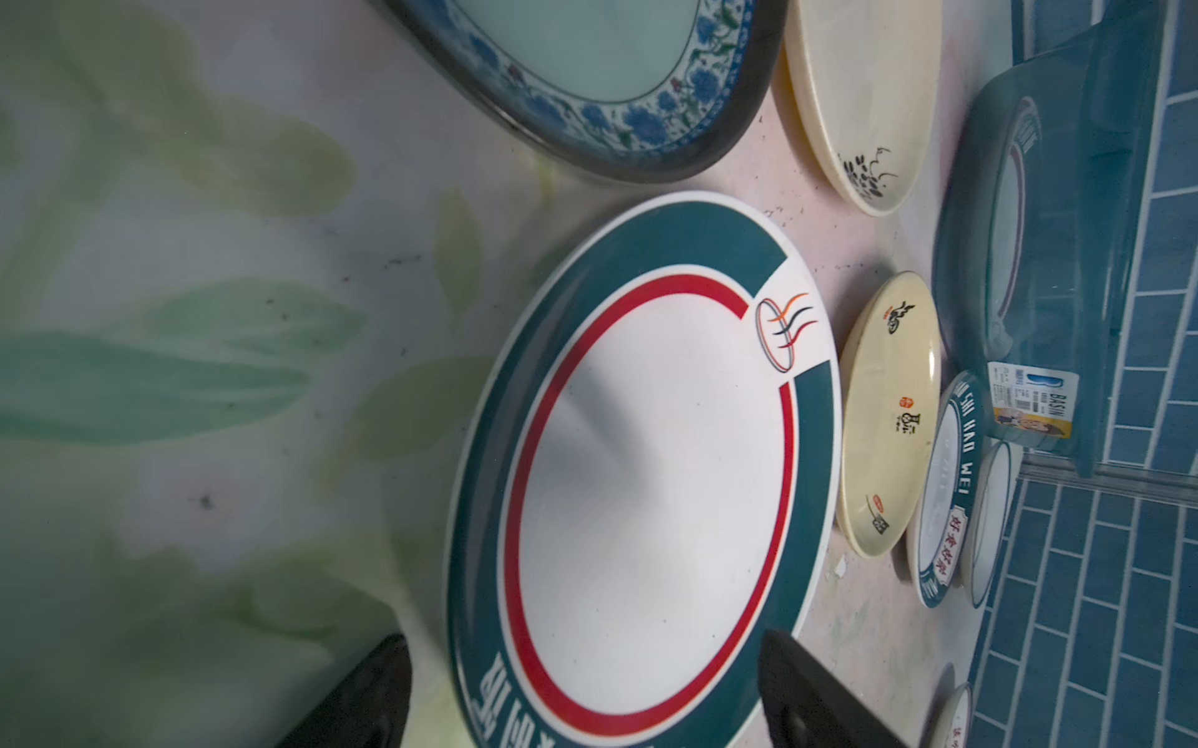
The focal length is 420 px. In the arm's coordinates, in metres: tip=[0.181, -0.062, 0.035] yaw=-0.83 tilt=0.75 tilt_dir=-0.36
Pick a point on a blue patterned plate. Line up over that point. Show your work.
Blue patterned plate: pixel (629, 84)
Spot straight below the gripper: (528, 588)
Gap right in the image ≈ 0.036 m
Gap up in the image ≈ 0.128 m
Image right, in the arm's axes = (cos(yaw), sin(yaw)) = (cos(-0.83), sin(-0.83)) = (0.675, -0.738)
Image up, in the arm's axes = (-sin(yaw), cos(yaw)) = (0.738, 0.675)
Move = gap right × image right + gap up × image up = 0.036 × (0.675, -0.738) + 0.128 × (0.738, 0.675) = (0.119, 0.060) m
Goal = tip + move = (0.181, -0.062) + (0.119, 0.060) = (0.300, -0.002) m
Distance to move = √(0.119² + 0.060²) = 0.133 m
Lined up before moving (within 0.02 m)? 0.133 ≥ 0.02, so no
